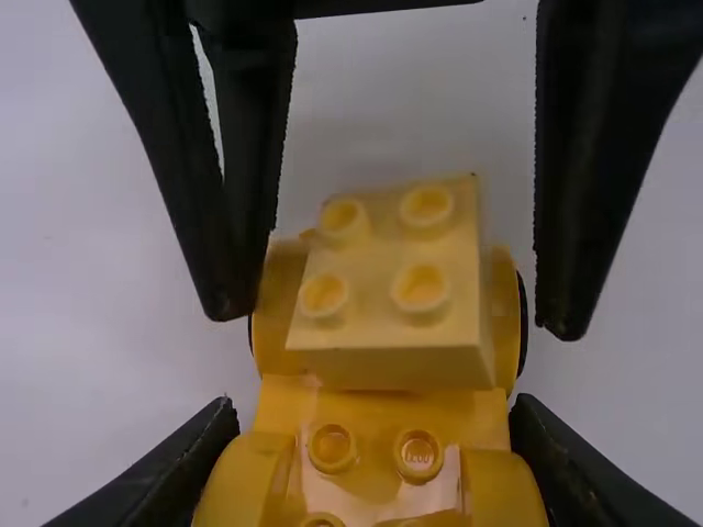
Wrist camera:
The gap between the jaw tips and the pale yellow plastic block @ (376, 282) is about 3.7 centimeters.
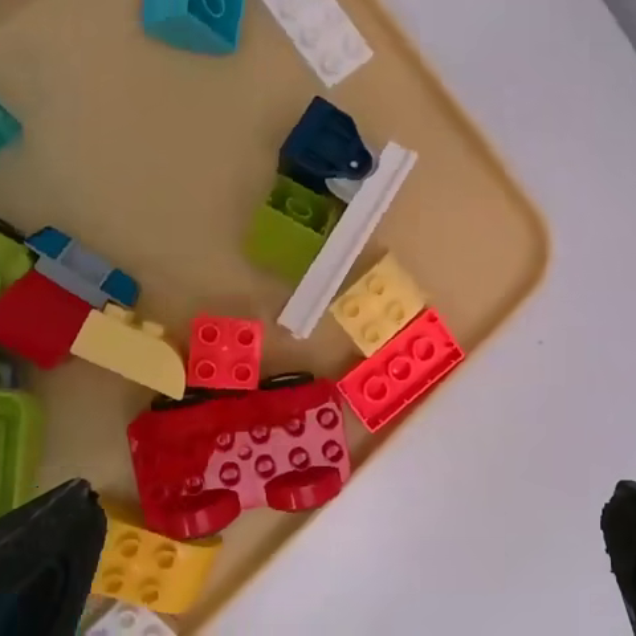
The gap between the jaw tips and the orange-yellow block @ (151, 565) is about 17.4 centimeters.
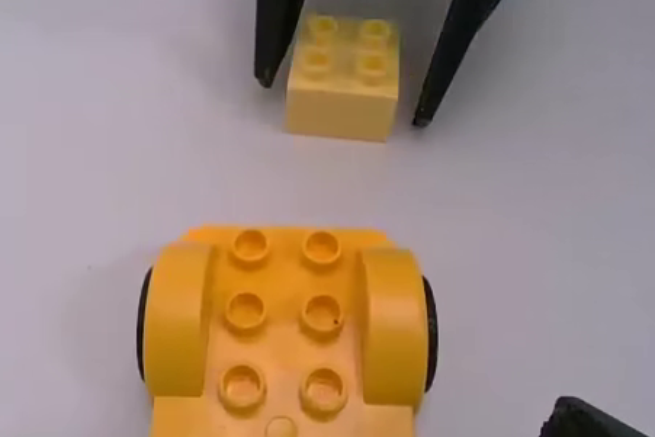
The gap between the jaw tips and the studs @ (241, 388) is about 1.9 centimeters.
